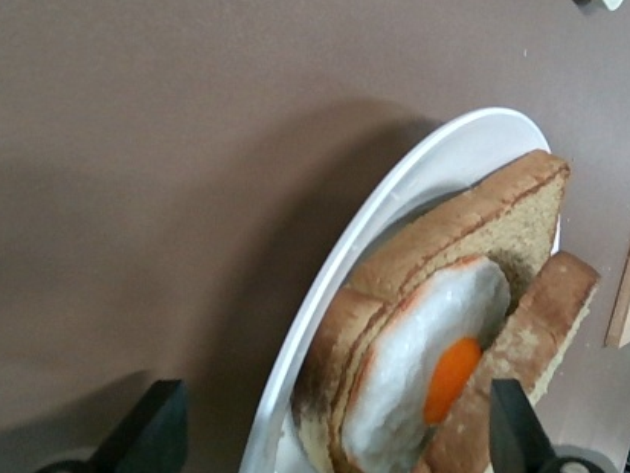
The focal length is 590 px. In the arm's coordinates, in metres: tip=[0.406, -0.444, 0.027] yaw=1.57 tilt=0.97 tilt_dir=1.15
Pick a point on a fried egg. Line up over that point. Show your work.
Fried egg: pixel (440, 359)
Where the gripper would land: (338, 398)
Error right in the image ≈ 0.041 m
Error up in the image ≈ -0.012 m, after correcting for the viewing angle (in raw pixels, the point is above the landing spot)
Image right, in the arm's axes = (cos(yaw), sin(yaw)) = (cos(1.57), sin(1.57)) = (0.001, 1.000)
Image up, in the arm's axes = (-sin(yaw), cos(yaw)) = (-1.000, 0.001)
Move = error right * image right + error up * image up = 0.041 * (0.001, 1.000) + (-0.012) * (-1.000, 0.001) = (0.012, 0.041) m
Goal = tip + move = (0.406, -0.444) + (0.012, 0.041) = (0.418, -0.403) m
Distance to move = sqrt(0.012^2 + 0.041^2) = 0.043 m
Lined up before moving (within 0.02 m)? 0.043 >= 0.02, so no
